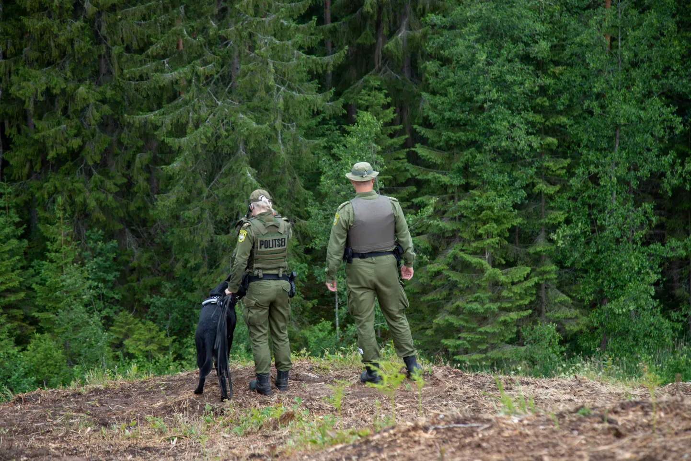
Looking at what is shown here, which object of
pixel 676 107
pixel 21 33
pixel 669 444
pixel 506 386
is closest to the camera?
pixel 669 444

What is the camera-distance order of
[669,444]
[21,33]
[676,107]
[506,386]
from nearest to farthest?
[669,444], [506,386], [676,107], [21,33]

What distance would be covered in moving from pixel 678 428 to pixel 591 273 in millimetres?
28764

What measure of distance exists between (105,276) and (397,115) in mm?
10864

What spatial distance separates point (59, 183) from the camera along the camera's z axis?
133ft

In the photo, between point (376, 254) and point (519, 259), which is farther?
point (519, 259)

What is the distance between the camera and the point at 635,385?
1202 centimetres

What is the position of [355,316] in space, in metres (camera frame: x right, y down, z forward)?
(0.10, 0.86, 12.74)

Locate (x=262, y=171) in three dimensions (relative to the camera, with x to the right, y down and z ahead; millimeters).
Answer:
(-2314, -1650, 35875)

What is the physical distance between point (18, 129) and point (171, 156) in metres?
6.28

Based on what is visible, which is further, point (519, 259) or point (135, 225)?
point (135, 225)

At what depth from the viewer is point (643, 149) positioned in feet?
110

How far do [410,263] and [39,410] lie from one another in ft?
12.7

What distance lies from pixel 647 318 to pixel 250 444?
79.1 feet

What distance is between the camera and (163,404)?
1234cm

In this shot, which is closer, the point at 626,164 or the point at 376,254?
the point at 376,254

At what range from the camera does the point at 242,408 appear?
38.5ft

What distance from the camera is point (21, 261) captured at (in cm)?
4047

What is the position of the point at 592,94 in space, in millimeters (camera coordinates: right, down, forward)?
(6891, -3796, 35750)

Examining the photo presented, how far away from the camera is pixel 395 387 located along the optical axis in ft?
31.6

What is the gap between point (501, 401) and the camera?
33.0 feet

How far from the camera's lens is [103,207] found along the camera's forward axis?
41625mm

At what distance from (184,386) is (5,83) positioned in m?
28.2
